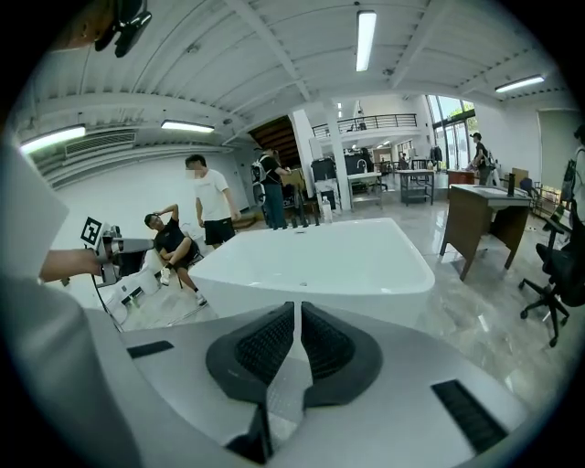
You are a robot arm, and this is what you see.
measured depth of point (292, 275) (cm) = 120.5
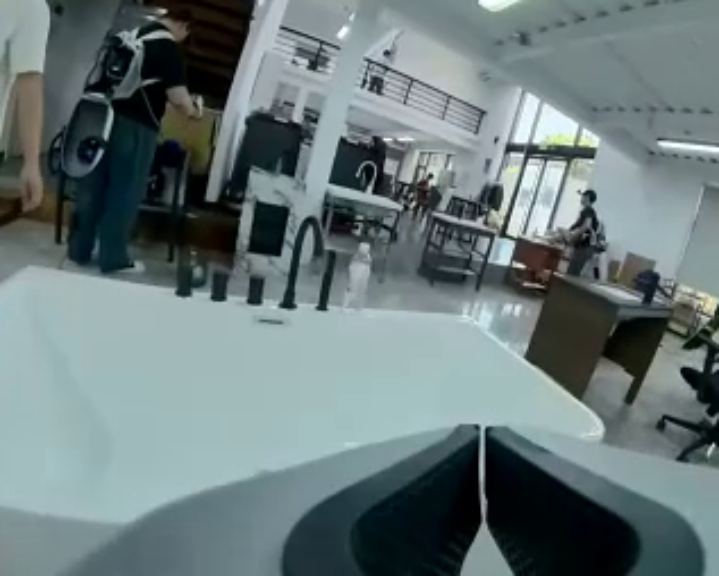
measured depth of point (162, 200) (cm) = 290.7
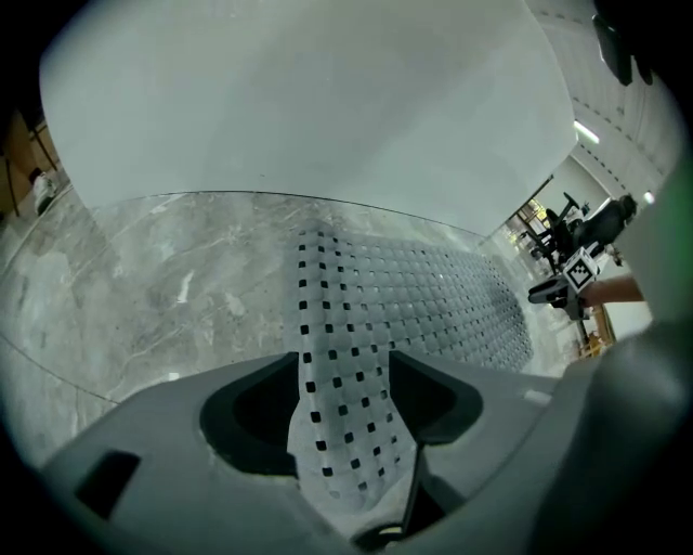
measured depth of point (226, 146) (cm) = 18.7
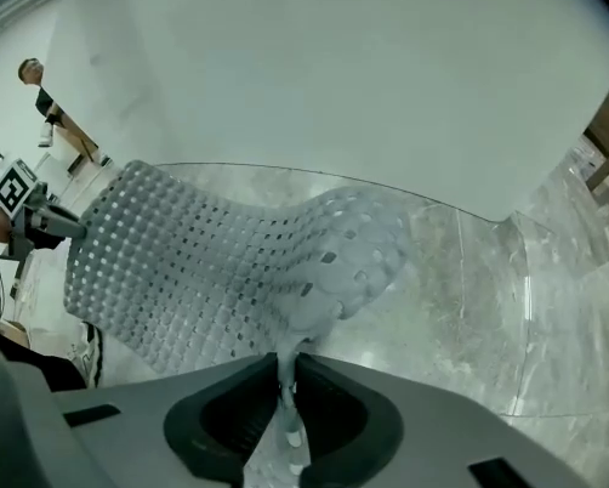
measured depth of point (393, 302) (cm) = 23.9
